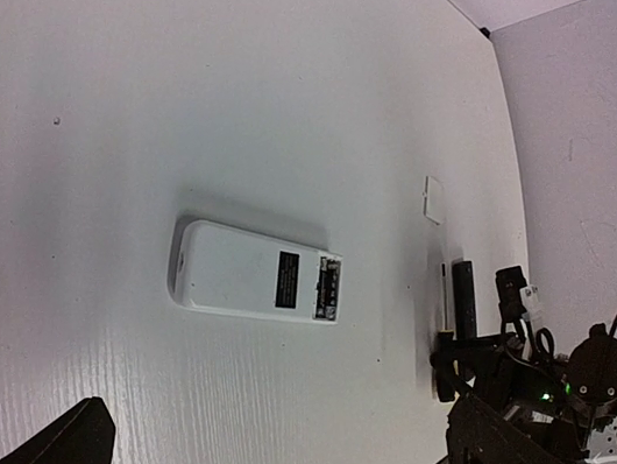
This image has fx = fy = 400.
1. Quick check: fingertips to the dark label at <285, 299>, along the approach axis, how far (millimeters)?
154
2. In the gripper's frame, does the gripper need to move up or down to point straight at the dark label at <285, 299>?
down
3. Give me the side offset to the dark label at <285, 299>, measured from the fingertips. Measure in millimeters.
right by 4
